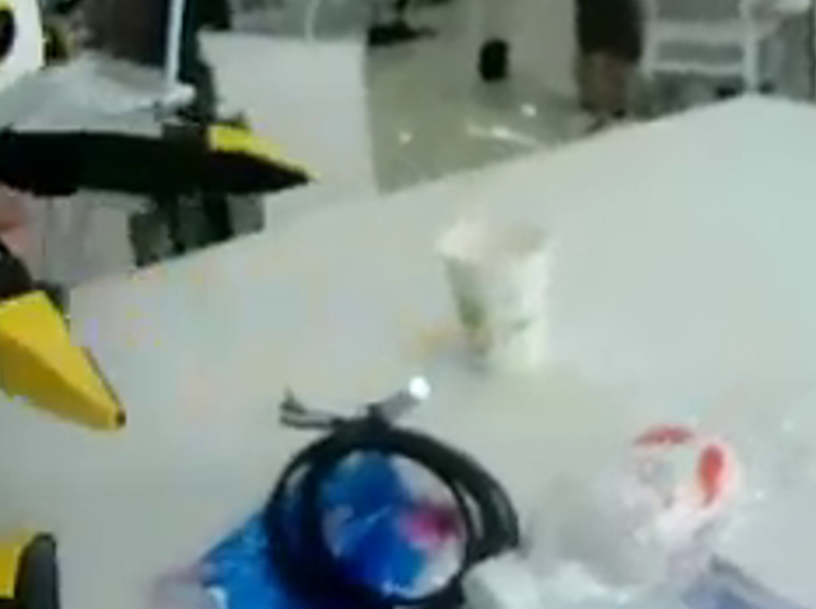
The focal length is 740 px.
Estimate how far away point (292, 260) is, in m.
0.654
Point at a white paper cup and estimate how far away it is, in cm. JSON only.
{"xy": [506, 302], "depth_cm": 43.0}
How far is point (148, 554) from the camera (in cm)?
30.9
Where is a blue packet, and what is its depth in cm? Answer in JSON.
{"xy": [225, 603], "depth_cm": 24.2}
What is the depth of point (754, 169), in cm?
80.2
